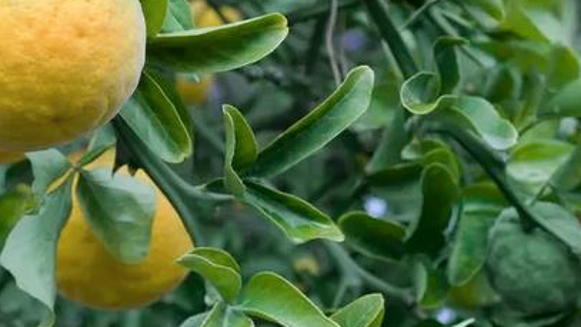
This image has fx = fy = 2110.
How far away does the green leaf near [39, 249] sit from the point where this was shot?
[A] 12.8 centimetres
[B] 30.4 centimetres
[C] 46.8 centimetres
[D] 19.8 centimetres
C
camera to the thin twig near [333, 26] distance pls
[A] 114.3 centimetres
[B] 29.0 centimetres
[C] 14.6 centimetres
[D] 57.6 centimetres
D
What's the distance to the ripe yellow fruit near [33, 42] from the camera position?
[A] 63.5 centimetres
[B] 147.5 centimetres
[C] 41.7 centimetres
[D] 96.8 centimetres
C
